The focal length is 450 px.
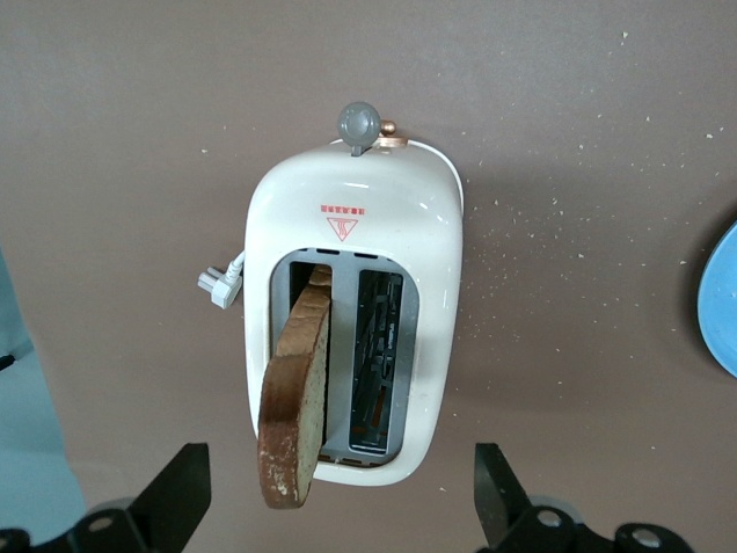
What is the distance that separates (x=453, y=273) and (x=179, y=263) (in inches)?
12.31

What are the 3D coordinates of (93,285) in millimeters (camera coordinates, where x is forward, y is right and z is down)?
(478, -294, 10)

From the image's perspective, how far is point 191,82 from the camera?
0.391 m

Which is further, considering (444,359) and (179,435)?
(179,435)

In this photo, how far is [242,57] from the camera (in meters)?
0.377

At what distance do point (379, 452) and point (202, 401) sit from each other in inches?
11.35

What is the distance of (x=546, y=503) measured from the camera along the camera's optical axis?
480mm

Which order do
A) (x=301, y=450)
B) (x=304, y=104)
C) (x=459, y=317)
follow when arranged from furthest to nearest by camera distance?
(x=459, y=317)
(x=304, y=104)
(x=301, y=450)

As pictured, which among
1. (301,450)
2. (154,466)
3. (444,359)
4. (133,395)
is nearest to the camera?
(301,450)

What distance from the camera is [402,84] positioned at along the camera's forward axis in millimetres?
365

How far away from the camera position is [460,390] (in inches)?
17.76

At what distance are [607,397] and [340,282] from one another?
0.319m

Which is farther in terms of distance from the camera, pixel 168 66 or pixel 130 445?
pixel 130 445

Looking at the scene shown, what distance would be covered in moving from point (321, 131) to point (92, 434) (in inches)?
18.52

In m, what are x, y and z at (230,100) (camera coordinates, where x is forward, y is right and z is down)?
(0.391, -0.120, -0.153)

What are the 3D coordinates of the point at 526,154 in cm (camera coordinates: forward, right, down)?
(36.8, 13.0, -10.0)

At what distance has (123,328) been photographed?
49.1cm

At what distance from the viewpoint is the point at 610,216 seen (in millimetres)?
373

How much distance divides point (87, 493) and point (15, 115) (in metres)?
0.474

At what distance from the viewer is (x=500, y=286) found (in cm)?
40.9

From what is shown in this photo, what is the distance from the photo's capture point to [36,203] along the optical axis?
45.5cm

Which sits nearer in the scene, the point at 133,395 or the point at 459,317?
the point at 459,317

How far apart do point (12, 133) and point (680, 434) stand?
0.709m
